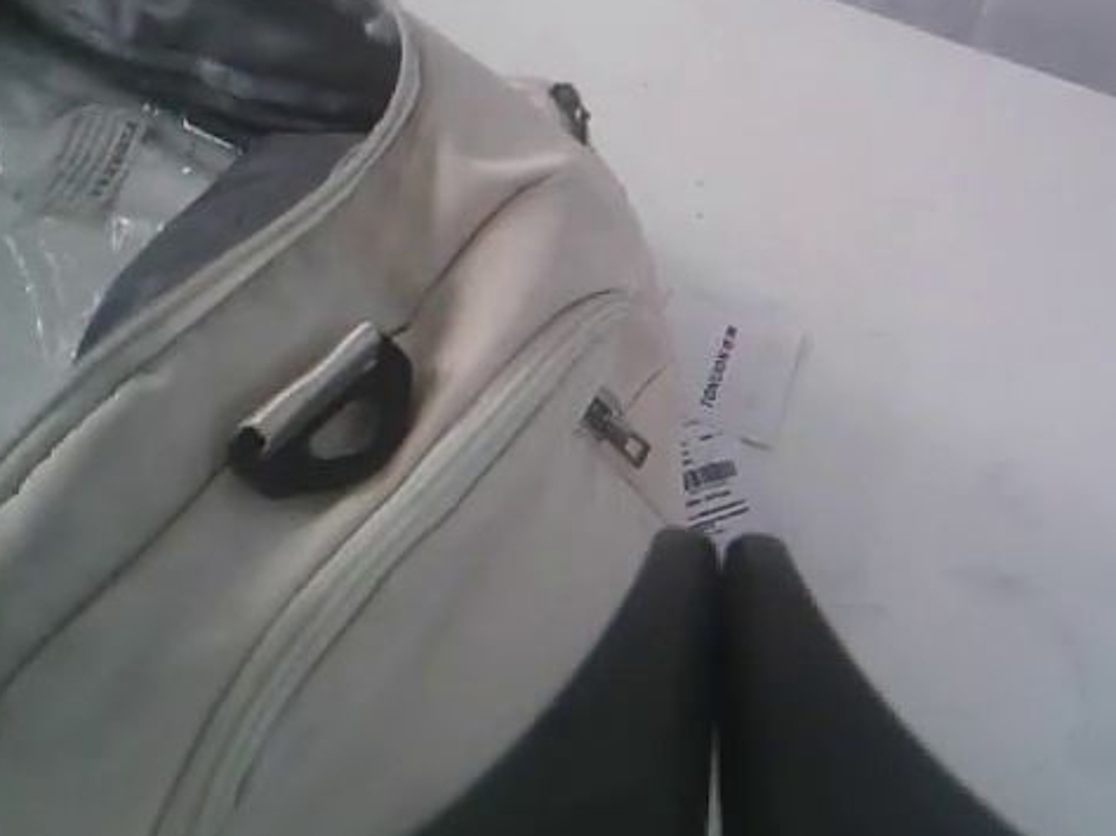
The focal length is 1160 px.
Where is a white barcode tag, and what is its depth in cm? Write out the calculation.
Pixel: (88, 168)
Endpoints: (58, 214), (111, 108)
Span in the image = sqrt((111 - 58)^2 + (214 - 108)^2) = 119 px
Real span ≈ 4.4 cm
Depth = focal length * real span / span in the image = 1160 * 4.4 / 119 = 42.9 cm
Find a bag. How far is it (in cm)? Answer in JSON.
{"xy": [323, 422], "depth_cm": 28.1}
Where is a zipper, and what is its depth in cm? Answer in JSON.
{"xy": [323, 608], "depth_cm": 25.3}
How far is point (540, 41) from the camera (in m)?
0.659
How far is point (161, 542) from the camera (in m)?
0.261
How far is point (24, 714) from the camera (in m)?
0.232
